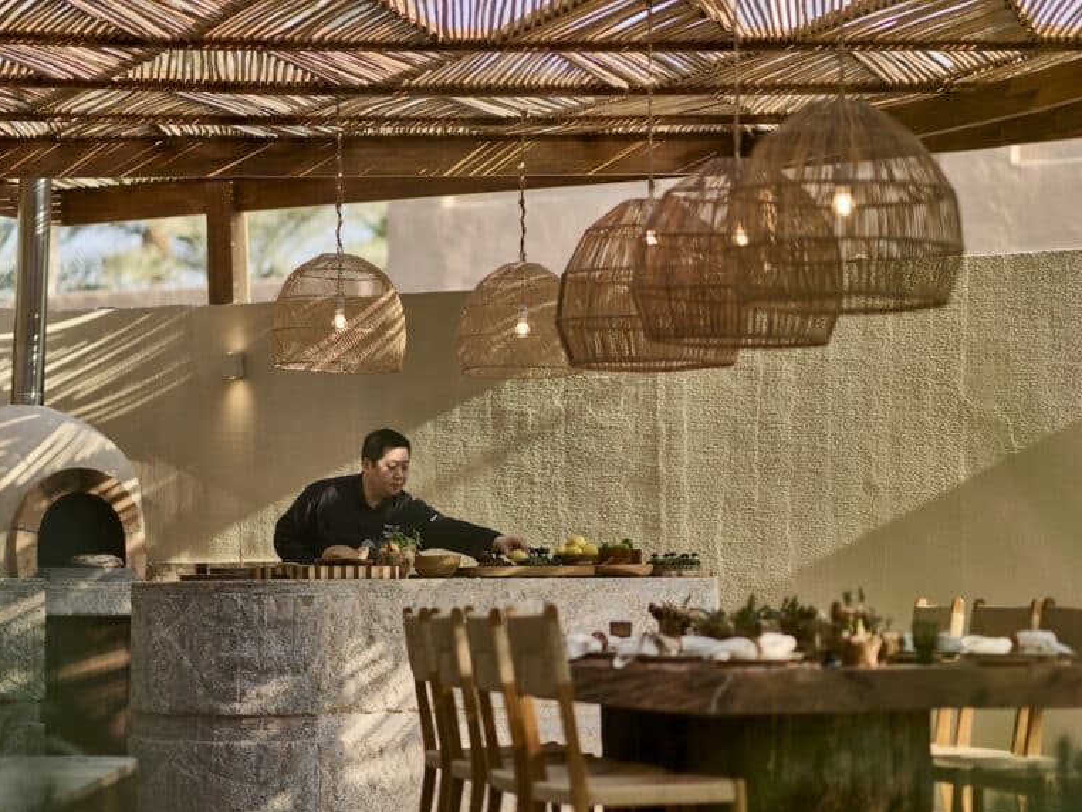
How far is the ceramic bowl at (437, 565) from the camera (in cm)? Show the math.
Opposite edges: (413, 564), (460, 564)
True span ≈ 17.1 cm
Apparent span = 460 − 413 = 47 px
Focal length ≈ 3350 px
Distance = focal length × true span ÷ apparent span = 3350 × 17.1 ÷ 47 = 1218.8 cm
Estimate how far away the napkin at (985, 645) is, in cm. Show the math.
Opposite edges: (962, 644), (1014, 646)
True span ≈ 12.6 cm
Apparent span = √((1014 − 962)² + (646 − 644)²) = 52 px
Distance = focal length × true span ÷ apparent span = 3350 × 12.6 ÷ 52 = 811.7 cm
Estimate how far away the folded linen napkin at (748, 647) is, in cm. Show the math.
Opposite edges: (712, 647), (796, 647)
True span ≈ 20.7 cm
Apparent span = 796 − 712 = 84 px
Distance = focal length × true span ÷ apparent span = 3350 × 20.7 ÷ 84 = 825.5 cm
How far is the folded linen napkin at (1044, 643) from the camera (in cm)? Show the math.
Opposite edges: (1014, 642), (1071, 648)
True span ≈ 14.0 cm
Apparent span = √((1071 − 1014)² + (648 − 642)²) = 57 px
Distance = focal length × true span ÷ apparent span = 3350 × 14.0 ÷ 57 = 822.8 cm
